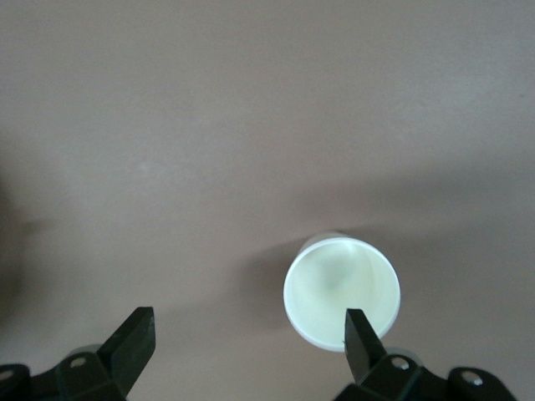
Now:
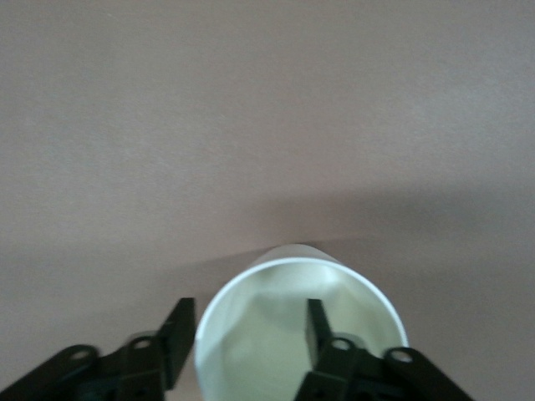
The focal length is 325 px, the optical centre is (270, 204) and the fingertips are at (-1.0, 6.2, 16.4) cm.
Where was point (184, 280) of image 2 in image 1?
[250, 268]
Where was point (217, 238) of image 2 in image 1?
[271, 233]
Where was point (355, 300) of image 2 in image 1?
[368, 267]
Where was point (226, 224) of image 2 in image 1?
[275, 221]
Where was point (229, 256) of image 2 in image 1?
[280, 245]
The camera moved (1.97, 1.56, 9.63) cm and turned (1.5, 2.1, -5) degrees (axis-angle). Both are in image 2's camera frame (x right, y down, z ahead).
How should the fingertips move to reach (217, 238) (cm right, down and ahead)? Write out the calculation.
Same point in image 1: (271, 233)
Lens distortion: small
With the camera's turn undone = (271, 233) rotated by (-1.5, -2.1, 5) degrees = (256, 241)
Shift in x = 256 - 217 = 39 px
Pixels from centre = 256 - 270 = -14 px
Depth = (focal length × move right - pixels from centre × move ahead) / shift = (325 × 1.97 - (-14) × 9.63) / 39 = (640.25 - (-134.82)) / 39 = 775.07 / 39 = 19.9 cm
Right of the camera = (x - centre x) × depth / focal length = (217 - 270) × 19.9 / 325 = -3.2 cm
Down from the camera = (y - centre y) × depth / focal length = (238 - 204) × 19.9 / 325 = 2.1 cm
Offset = (right, down, depth) - fingertips = (-3.2, 2.1, 19.9) - (-1.0, 6.2, 16.4) = (-2.2, -4.1, 3.5) cm
Between the fingers? no
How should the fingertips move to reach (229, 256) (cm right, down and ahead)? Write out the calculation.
Same point in image 1: (280, 245)
Lens distortion: small
With the camera's turn undone = (280, 245) rotated by (-1.5, -2.1, 5) degrees = (264, 254)
Shift in x = 264 - 229 = 35 px
Pixels from centre = 264 - 270 = -6 px
Depth = (focal length × move right - pixels from centre × move ahead) / shift = (325 × 1.97 - (-6) × 9.63) / 35 = (640.25 - (-57.78)) / 35 = 698.03 / 35 = 19.9 cm
Right of the camera = (x - centre x) × depth / focal length = (229 - 270) × 19.9 / 325 = -2.5 cm
Down from the camera = (y - centre y) × depth / focal length = (256 - 204) × 19.9 / 325 = 3.2 cm
Offset = (right, down, depth) - fingertips = (-2.5, 3.2, 19.9) - (-1.0, 6.2, 16.4) = (-1.5, -3.0, 3.5) cm
Between the fingers? no
